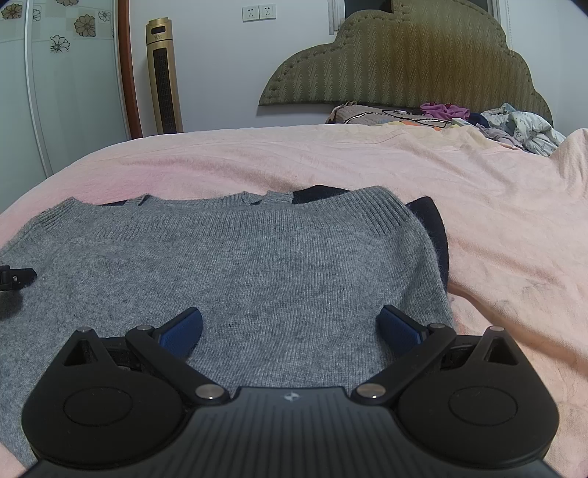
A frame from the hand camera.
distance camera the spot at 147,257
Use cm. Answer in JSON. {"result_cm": 16.1}
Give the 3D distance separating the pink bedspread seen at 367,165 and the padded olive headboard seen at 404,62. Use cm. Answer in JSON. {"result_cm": 121.7}
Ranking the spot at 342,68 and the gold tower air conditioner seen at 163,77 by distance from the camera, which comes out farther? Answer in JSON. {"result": "spot at 342,68"}
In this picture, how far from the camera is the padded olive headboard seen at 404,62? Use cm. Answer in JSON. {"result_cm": 109.4}
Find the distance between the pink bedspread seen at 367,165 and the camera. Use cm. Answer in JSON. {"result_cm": 35.1}
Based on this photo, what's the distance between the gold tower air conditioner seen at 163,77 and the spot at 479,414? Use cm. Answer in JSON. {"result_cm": 139.6}
